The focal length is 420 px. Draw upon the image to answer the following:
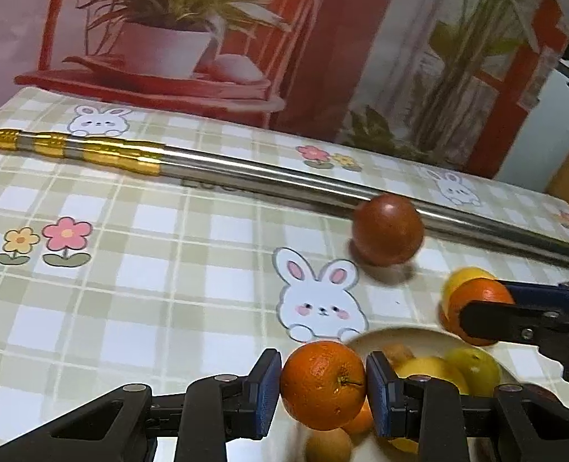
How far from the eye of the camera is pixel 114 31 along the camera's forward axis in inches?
21.55

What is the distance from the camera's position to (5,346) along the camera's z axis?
211mm

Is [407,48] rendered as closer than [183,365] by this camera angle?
No

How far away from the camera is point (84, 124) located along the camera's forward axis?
0.418 metres

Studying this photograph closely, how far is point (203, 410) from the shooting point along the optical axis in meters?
0.084

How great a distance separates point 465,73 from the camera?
2.194ft

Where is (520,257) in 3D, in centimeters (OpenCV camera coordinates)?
(28.1, 2.9, 44.1)

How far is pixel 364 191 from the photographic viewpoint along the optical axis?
0.400 metres

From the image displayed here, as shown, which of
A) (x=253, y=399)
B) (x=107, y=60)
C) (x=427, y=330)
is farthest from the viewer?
(x=107, y=60)

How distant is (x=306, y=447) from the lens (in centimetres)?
19.9

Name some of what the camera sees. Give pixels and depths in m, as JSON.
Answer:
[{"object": "dimpled skin", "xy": [324, 386], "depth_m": 0.136}, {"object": "yellow fruit", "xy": [464, 278], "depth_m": 0.313}, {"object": "pale round bowl", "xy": [418, 335], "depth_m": 0.277}]

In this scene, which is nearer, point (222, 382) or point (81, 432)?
point (81, 432)

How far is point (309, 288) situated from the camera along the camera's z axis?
32.1cm

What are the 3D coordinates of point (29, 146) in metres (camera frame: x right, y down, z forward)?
(-0.251, -0.086, 0.347)

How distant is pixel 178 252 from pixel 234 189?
10.3cm

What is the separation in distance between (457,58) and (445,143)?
178 millimetres

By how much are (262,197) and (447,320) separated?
0.202 m

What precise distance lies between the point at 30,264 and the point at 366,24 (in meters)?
0.581
